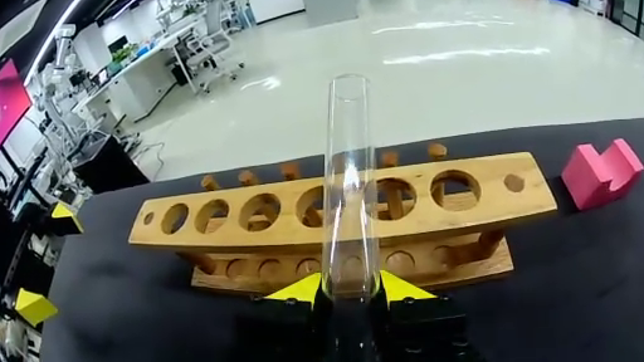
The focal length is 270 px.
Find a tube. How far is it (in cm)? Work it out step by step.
Position in the image: (351, 262)
Edges: (322, 280), (379, 280)
Apparent span = 379 - 322 = 57 px
Physical span ≈ 2.2 cm
Depth = focal length · physical span / apparent span = 270 · 2.2 / 57 = 10.4 cm
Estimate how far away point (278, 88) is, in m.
2.112
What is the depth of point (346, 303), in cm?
9.4
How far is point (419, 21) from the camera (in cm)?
274.8
